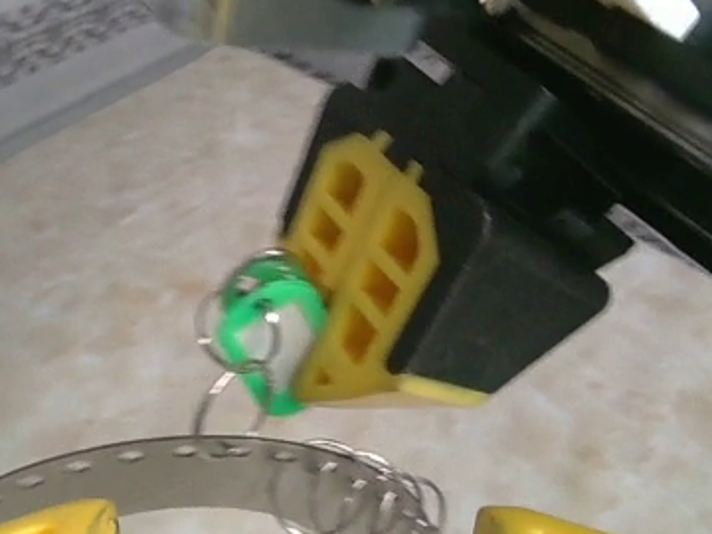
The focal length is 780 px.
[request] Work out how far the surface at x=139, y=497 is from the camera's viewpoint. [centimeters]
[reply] It's about 15.2 centimeters away.
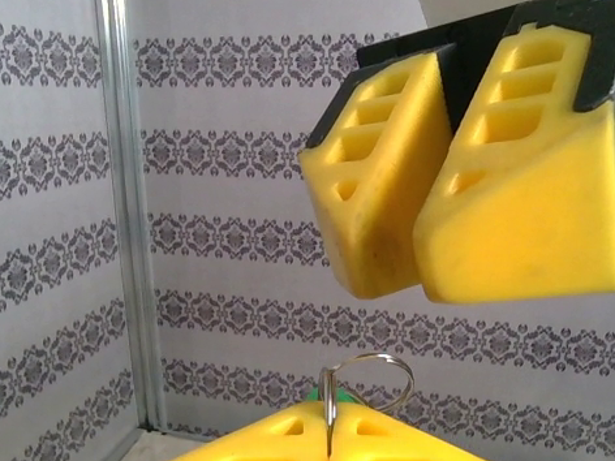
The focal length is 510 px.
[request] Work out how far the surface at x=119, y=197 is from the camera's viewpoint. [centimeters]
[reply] It's about 84.0 centimeters away.
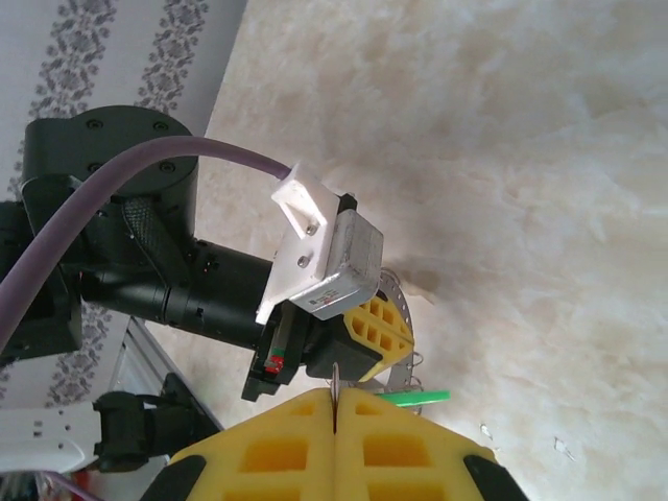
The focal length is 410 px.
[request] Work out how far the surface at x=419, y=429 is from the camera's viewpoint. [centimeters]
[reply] It's about 7.2 centimeters away.
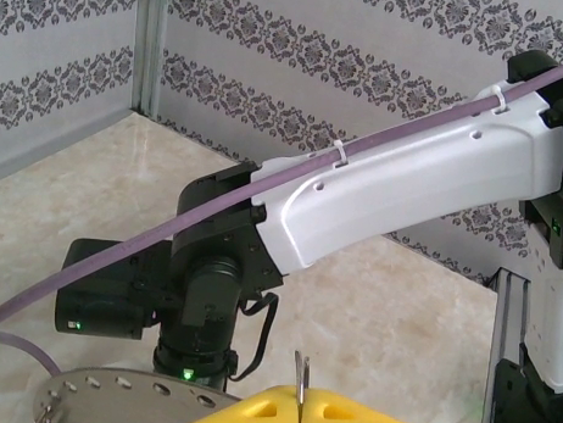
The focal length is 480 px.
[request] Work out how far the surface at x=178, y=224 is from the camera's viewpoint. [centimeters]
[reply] It's about 30.4 centimeters away.
